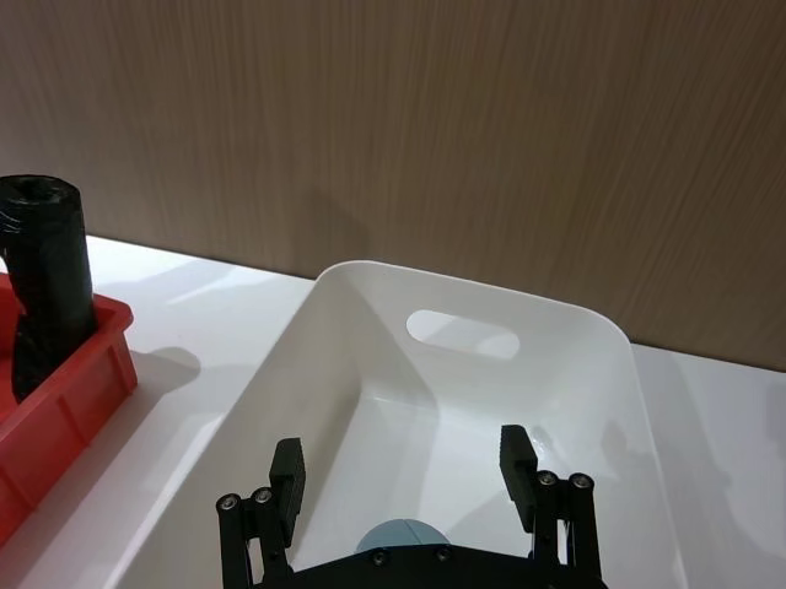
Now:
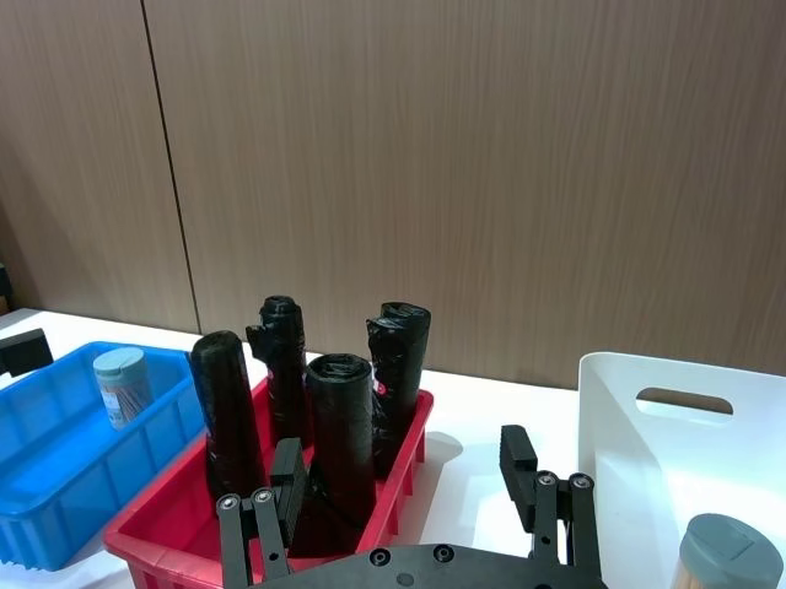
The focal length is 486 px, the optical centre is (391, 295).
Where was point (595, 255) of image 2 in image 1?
[397, 114]
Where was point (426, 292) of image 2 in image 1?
[185, 154]
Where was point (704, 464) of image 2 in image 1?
[485, 402]
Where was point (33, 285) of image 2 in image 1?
out of view
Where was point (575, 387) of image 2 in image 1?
hidden
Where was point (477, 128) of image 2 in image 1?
out of view
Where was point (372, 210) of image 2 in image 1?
[80, 18]
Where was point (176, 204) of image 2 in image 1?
out of view
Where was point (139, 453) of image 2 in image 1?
out of view
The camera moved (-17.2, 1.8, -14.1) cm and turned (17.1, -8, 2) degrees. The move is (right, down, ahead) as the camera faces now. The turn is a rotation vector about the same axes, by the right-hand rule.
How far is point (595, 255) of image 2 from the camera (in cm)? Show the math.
Match in image 1: (397, 114)
Lens distortion: small
Corrected for the turn = (397, 114) rotated by (-17.1, 8, -2) degrees = (460, 265)
Disparity in x = 460 - 595 = -135 px
Pixels from centre = 460 - 391 = 69 px
Depth = (focal length · move right - pixels from centre · move ahead) / disparity = (486 · (-17.2) - 69 · (-14.1)) / (-135) = (-8359.2 - (-972.9)) / (-135) = -7386.3 / (-135) = 54.7 cm
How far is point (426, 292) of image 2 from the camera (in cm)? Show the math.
Match in image 1: (185, 154)
Lens distortion: small
Corrected for the turn = (185, 154) rotated by (-17.1, 8, -2) degrees = (265, 311)
Disparity in x = 265 - 426 = -161 px
Pixels from centre = 265 - 391 = -126 px
Depth = (focal length · move right - pixels from centre · move ahead) / disparity = (486 · (-17.2) - (-126) · (-14.1)) / (-161) = (-8359.2 - 1776.6) / (-161) = -10135.8 / (-161) = 63.0 cm
